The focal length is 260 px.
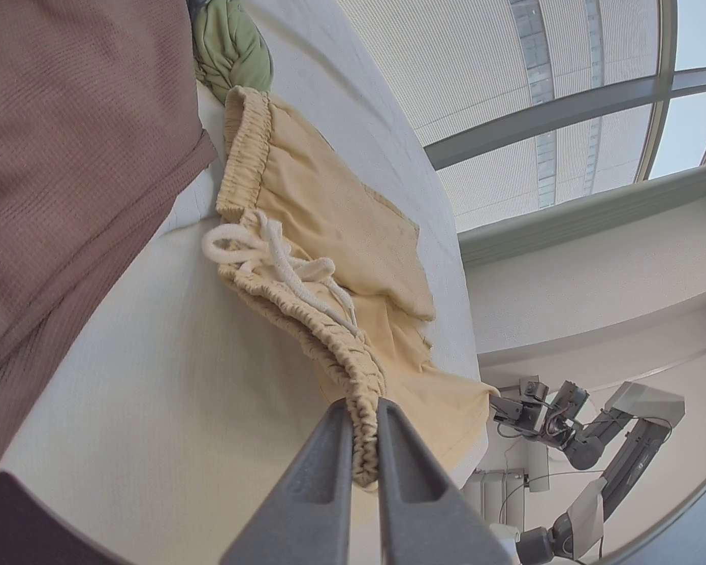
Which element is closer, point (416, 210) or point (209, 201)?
point (209, 201)

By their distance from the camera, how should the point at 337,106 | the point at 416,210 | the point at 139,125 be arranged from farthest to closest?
the point at 416,210 → the point at 337,106 → the point at 139,125

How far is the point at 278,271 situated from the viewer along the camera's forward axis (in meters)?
0.136

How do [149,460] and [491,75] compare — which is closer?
[149,460]

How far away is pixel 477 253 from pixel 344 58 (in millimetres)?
1834

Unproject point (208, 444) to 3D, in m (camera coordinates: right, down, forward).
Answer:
(-0.089, 0.101, 0.137)

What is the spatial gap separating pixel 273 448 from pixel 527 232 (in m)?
2.142

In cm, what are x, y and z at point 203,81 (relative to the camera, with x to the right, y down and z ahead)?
(-13.5, -17.7, 17.7)

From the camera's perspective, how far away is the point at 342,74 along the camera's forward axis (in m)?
0.431

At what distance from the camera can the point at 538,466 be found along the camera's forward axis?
1646 mm

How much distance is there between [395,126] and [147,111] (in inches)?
34.56

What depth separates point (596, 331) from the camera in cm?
157.0

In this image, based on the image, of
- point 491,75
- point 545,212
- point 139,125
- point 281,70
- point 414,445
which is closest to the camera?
point 414,445

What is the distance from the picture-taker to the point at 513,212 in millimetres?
1761

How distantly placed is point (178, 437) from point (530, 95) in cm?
177.9

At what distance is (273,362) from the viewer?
0.200 meters

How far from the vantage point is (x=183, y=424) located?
128 mm

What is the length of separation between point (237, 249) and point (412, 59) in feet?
4.432

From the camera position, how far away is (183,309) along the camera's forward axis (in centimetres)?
14.7

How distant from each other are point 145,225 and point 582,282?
8.069ft

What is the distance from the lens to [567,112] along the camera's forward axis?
39.21 inches

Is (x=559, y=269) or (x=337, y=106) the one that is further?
(x=559, y=269)

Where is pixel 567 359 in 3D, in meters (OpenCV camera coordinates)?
(2.023, 0.763, 2.015)
